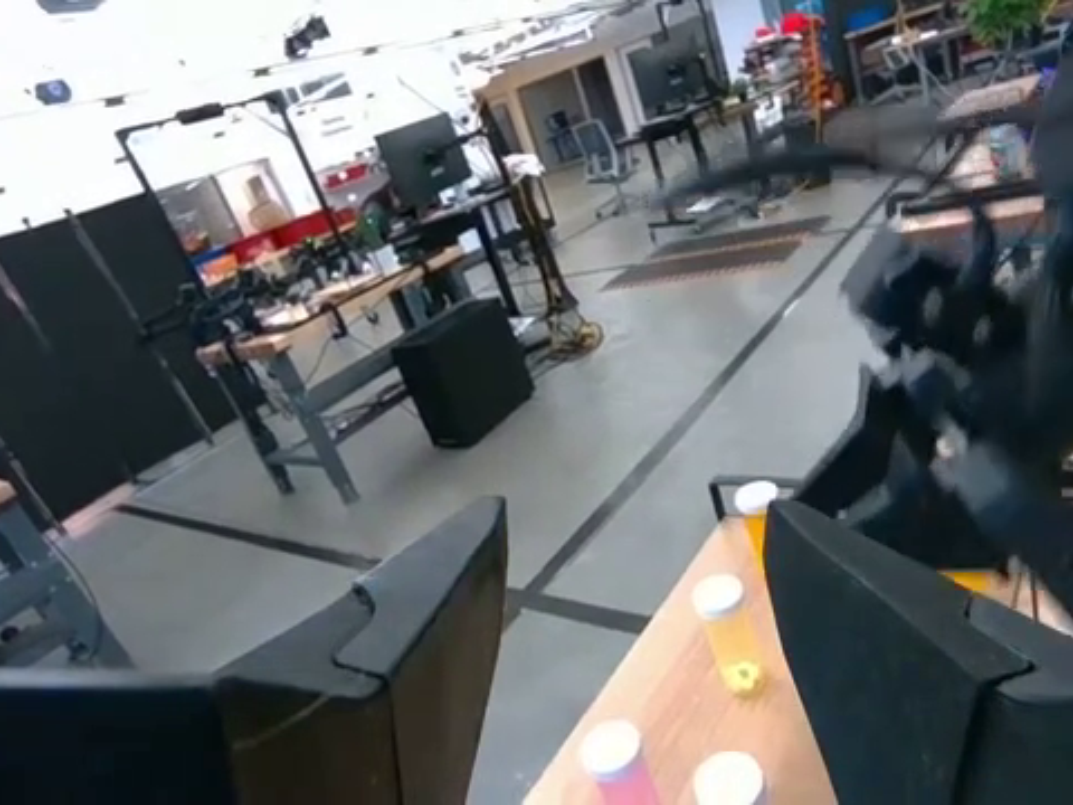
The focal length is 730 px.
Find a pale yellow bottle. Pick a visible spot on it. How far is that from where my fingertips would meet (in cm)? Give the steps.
Where the fingertips would meet: pixel (650, 534), depth ≈ 11.0 cm
Pale yellow bottle: pixel (720, 595), depth ≈ 37.3 cm
Forward = object depth − fingertip depth = 37.3 − 11.0 = 26.3 cm
Right of the fingertips ≈ 6.1 cm
Down from the fingertips ≈ 7.8 cm
Distance = √(forward² + right² + down²) = √(26.3² + 6.1² + 7.8²) = 28.1 cm
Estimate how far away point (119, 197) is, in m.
4.317
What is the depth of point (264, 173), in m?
4.444
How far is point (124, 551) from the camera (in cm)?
368.6
